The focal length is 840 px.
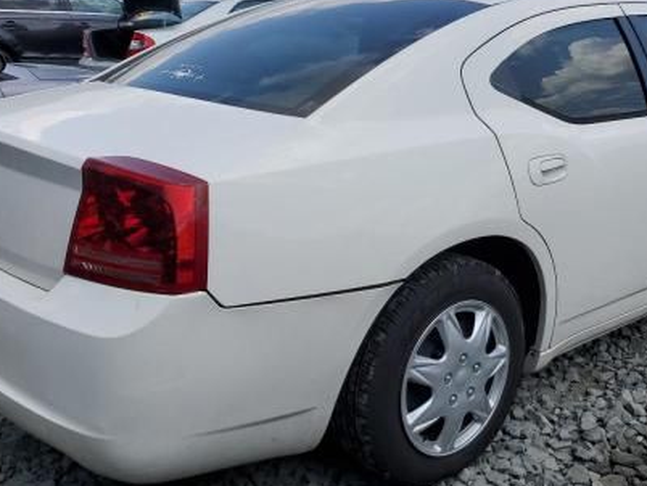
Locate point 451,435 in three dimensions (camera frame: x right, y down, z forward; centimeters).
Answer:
(40, 60, 257)

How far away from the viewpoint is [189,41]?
3.22m

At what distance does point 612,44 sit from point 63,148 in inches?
78.6

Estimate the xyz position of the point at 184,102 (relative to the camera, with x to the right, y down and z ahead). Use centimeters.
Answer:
(-41, -42, 256)

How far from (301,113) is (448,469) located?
1180 millimetres

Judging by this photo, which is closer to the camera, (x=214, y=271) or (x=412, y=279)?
(x=214, y=271)

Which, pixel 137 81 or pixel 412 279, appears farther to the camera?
pixel 137 81

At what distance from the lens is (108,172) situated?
2060 millimetres

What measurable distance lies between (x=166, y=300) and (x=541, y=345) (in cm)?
141

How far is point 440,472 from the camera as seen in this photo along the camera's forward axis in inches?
101

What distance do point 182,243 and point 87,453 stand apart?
582mm

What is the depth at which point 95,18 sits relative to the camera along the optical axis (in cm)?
1247

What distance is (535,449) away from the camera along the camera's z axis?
2.81 m

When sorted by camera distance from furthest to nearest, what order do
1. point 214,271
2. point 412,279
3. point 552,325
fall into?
point 552,325
point 412,279
point 214,271

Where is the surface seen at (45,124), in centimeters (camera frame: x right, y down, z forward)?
(-76, -33, 240)

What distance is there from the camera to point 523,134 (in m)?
2.59

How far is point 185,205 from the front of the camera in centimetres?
198

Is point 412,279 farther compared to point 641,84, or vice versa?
point 641,84

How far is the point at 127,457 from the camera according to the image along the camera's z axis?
2.06m

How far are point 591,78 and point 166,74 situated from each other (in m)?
1.47

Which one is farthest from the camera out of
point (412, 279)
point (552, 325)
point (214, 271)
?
point (552, 325)

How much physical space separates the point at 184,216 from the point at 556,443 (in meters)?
1.61

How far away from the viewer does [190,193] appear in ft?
6.53
